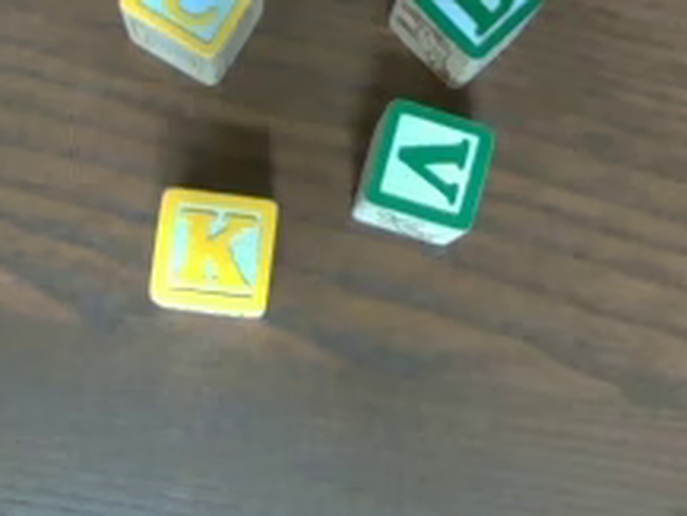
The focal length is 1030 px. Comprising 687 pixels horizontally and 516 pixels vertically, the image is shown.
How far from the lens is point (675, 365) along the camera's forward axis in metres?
0.309

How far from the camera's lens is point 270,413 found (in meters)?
0.296

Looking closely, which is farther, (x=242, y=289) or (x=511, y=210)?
(x=511, y=210)

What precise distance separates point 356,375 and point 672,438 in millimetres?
98

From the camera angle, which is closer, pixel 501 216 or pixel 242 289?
pixel 242 289

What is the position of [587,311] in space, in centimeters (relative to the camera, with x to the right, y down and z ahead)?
(7.3, 1.6, 30.8)

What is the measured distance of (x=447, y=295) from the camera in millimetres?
304

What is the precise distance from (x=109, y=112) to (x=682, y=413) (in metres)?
0.192

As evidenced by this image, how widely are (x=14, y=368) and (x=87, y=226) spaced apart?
4.5 cm

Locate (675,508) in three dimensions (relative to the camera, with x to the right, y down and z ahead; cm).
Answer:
(9.9, 7.5, 30.4)

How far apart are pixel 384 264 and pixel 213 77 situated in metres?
0.073

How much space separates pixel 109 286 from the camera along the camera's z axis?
0.295m

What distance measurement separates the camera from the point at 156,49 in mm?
294

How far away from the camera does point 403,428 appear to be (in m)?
0.299

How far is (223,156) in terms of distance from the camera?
0.302 metres

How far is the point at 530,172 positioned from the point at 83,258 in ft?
0.439

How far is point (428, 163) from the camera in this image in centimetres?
27.7

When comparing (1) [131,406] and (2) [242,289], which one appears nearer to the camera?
(2) [242,289]

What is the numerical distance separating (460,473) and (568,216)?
83mm

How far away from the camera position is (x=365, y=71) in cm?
30.9

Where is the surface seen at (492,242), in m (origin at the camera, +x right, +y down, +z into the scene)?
(0.045, -0.005, 0.307)
